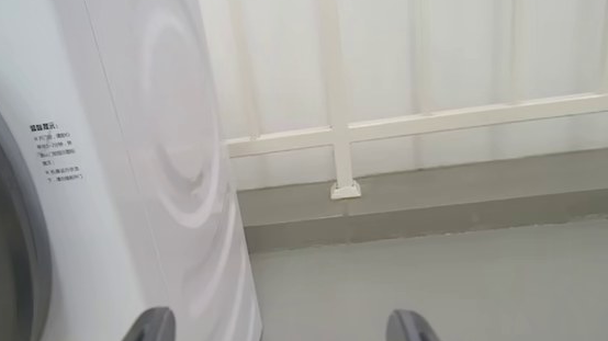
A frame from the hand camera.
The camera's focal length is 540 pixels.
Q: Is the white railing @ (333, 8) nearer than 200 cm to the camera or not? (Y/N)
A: Y
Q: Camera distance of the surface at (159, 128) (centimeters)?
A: 55.8 cm
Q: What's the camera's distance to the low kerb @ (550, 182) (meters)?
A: 1.297 m
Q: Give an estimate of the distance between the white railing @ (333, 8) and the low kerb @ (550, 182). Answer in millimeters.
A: 632 mm
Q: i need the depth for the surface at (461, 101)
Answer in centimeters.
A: 140.0 cm
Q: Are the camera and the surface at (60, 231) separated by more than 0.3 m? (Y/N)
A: Y
